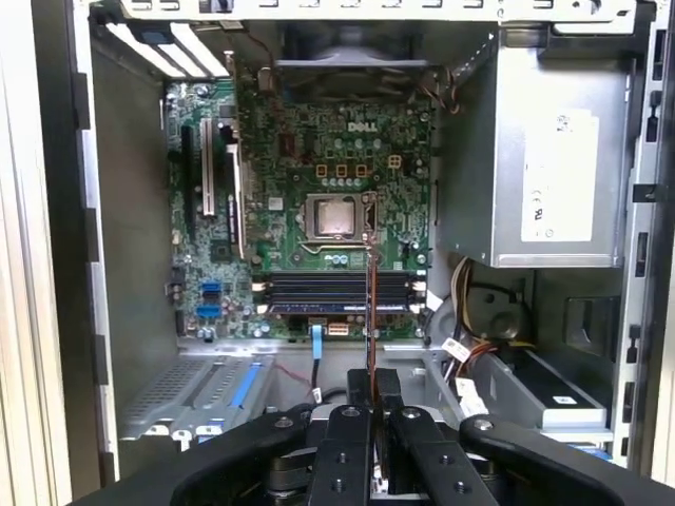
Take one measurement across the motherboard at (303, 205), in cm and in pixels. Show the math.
Real size ≈ 24.2 cm
Edges: (171, 206), (429, 205)
Size in pixels = √((429 - 171)² + (206 - 205)²) = 258 px
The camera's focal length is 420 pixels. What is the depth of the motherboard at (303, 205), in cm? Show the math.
Distance = focal length · real size / size in pixels = 420 · 24.2 / 258 = 39.4 cm
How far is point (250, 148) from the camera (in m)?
0.34
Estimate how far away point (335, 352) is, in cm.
42.5
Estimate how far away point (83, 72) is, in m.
0.23
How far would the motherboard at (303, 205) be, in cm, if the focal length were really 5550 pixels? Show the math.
Distance = focal length · real size / size in pixels = 5550 · 24.2 / 258 = 520.6 cm
